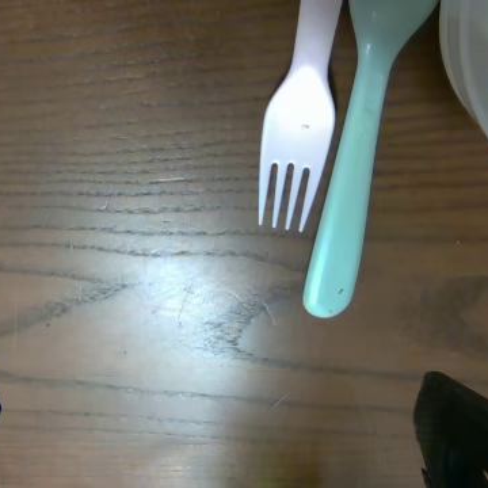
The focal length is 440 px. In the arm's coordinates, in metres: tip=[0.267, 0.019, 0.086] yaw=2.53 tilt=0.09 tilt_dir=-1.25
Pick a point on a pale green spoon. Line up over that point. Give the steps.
Pale green spoon: pixel (388, 19)
Where the gripper would land: (217, 239)
Offset right in the picture: about 0.056 m
Offset up in the picture: about 0.082 m
Picture right, in the arm's axes = (cos(yaw), sin(yaw)) = (cos(2.53), sin(2.53)) = (-0.819, 0.574)
Picture up, in the arm's axes = (-sin(yaw), cos(yaw)) = (-0.574, -0.819)
Move = offset right * picture right + offset up * picture up = 0.056 * (-0.819, 0.574) + 0.082 * (-0.574, -0.819) = (-0.093, -0.035) m
Target = tip + move = (0.267, 0.019) + (-0.093, -0.035) = (0.174, -0.016) m
Length of the move = sqrt((-0.093)^2 + (-0.035)^2) = 0.099 m
Lined up already (within 0.02 m)? 0.099 >= 0.02, so no
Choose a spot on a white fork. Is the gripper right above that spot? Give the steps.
White fork: pixel (301, 109)
Where the gripper would land: (217, 239)
Offset right in the picture: about 0.030 m
Offset up in the picture: about 0.054 m
Picture right, in the arm's axes = (cos(yaw), sin(yaw)) = (cos(2.53), sin(2.53)) = (-0.819, 0.574)
Picture up, in the arm's axes = (-sin(yaw), cos(yaw)) = (-0.574, -0.819)
Move = offset right * picture right + offset up * picture up = 0.030 * (-0.819, 0.574) + 0.054 * (-0.574, -0.819) = (-0.056, -0.027) m
Target = tip + move = (0.267, 0.019) + (-0.056, -0.027) = (0.211, -0.008) m
Length of the move = sqrt((-0.056)^2 + (-0.027)^2) = 0.062 m
Lined up (within 0.02 m)? 0.062 >= 0.02, so no
